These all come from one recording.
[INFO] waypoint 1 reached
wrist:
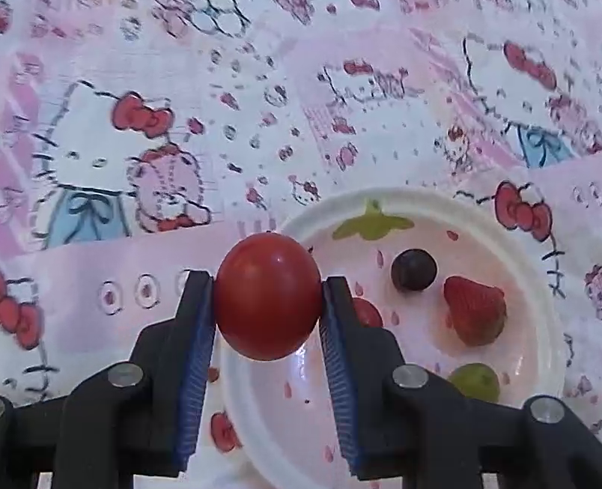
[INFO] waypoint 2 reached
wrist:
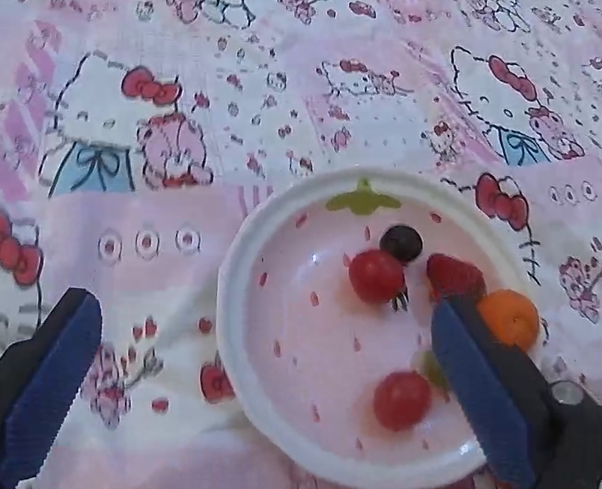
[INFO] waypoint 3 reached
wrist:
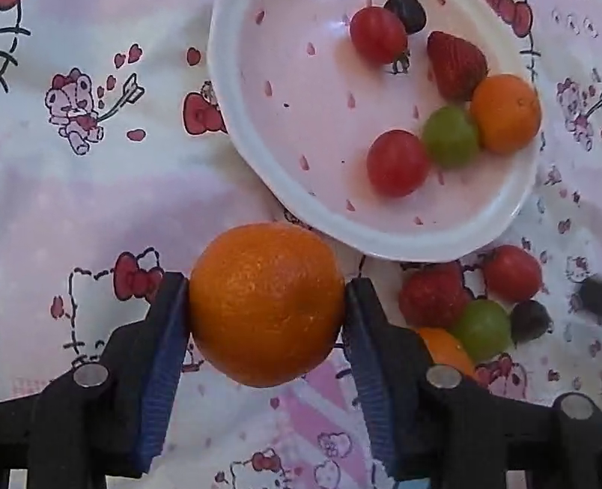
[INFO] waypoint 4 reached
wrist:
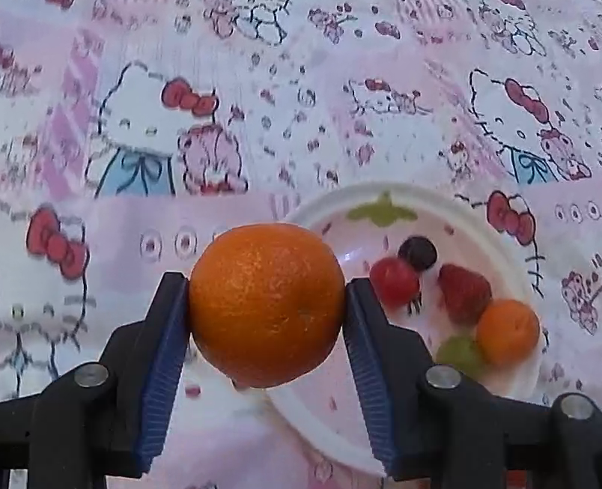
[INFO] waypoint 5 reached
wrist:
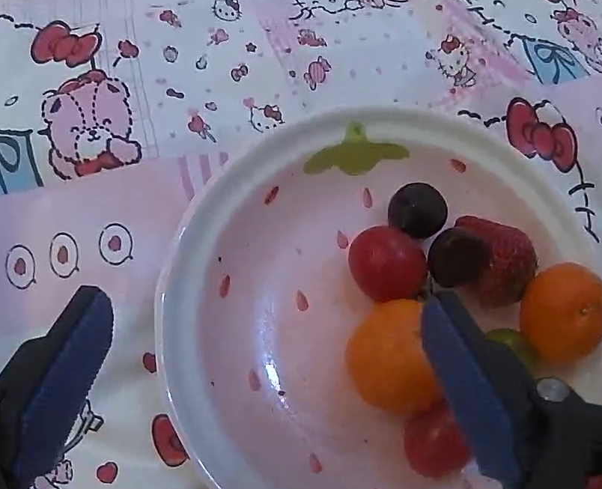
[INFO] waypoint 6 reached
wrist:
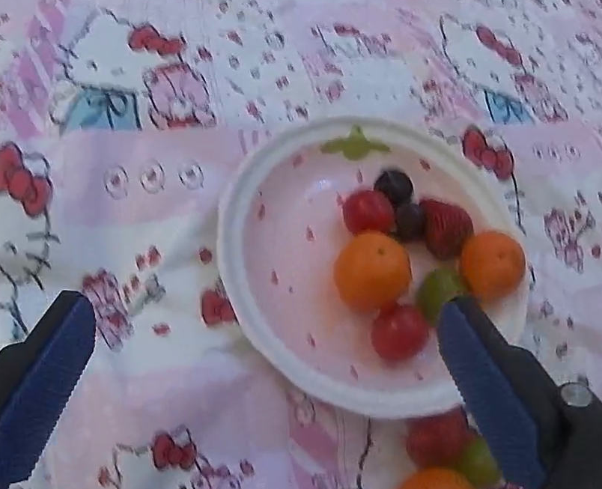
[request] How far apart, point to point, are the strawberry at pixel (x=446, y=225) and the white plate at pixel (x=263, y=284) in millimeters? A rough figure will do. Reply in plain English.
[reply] About 121 millimeters apart.
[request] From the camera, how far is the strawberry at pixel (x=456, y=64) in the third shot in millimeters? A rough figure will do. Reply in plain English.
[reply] It's about 240 millimeters away.
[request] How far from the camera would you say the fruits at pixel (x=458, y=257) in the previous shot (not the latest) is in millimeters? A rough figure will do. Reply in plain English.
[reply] About 192 millimeters.
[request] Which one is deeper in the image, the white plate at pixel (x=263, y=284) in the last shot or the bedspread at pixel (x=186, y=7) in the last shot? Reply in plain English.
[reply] The bedspread.
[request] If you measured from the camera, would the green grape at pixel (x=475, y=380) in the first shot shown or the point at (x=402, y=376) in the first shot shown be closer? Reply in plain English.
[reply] The point at (x=402, y=376) in the first shot shown is nearer the lens.
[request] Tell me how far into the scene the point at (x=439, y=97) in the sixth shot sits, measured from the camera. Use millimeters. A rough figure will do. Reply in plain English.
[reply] That's 344 millimeters.
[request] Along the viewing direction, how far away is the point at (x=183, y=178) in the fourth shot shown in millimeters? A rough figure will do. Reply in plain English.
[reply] Looks like 292 millimeters.
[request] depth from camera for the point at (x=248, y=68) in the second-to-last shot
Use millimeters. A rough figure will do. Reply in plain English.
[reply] Estimated at 222 millimeters.
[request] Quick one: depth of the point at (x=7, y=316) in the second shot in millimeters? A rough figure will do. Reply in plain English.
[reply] Maybe 207 millimeters.
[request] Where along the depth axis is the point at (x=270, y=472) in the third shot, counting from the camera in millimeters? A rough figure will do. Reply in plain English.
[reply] About 176 millimeters from the camera.
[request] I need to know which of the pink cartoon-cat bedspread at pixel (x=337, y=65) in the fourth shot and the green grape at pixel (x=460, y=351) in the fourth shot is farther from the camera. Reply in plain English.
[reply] The more distant is the pink cartoon-cat bedspread.
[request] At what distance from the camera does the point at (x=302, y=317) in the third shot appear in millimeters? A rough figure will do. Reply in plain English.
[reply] Estimated at 107 millimeters.
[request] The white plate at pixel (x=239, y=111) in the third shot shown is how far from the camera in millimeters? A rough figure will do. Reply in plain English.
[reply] The depth is 196 millimeters.
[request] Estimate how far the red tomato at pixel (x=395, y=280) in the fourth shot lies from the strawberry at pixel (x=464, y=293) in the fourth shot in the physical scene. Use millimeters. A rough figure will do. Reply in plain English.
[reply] Approximately 49 millimeters.
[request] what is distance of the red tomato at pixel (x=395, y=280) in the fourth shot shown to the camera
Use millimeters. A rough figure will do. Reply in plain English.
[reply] 290 millimeters or so.
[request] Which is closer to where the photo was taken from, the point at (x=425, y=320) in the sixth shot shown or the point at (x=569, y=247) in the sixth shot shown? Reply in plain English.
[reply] Pretty sure it's the point at (x=425, y=320) in the sixth shot shown.
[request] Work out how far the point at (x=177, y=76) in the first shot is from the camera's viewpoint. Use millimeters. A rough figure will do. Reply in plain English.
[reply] I'd say 311 millimeters.
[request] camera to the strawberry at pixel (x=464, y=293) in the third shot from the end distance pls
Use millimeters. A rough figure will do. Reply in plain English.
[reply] It's about 293 millimeters away.
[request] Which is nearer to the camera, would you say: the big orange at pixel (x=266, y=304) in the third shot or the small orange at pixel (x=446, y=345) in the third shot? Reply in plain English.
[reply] the big orange
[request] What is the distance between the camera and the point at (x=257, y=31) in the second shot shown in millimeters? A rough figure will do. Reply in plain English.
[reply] It's about 363 millimeters away.
